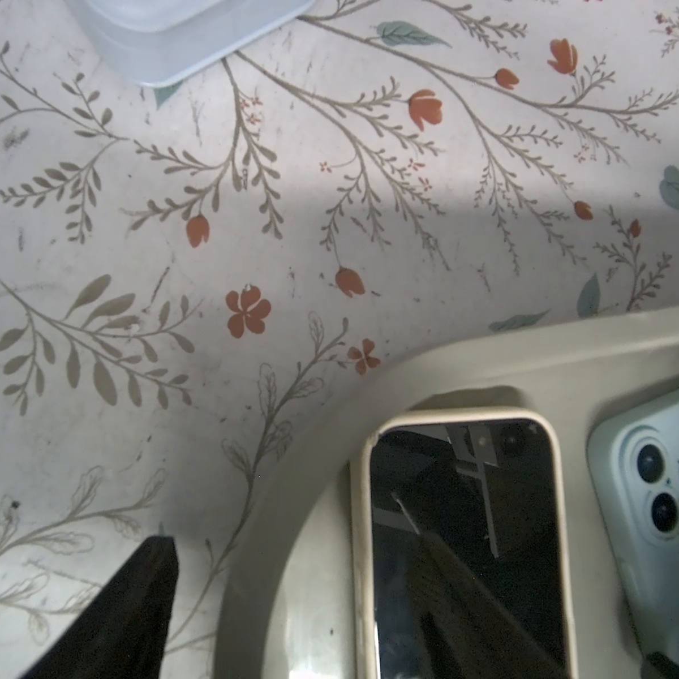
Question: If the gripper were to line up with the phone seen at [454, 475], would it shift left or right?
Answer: I'd say right.

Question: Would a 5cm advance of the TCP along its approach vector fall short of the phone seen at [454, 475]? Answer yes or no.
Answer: No

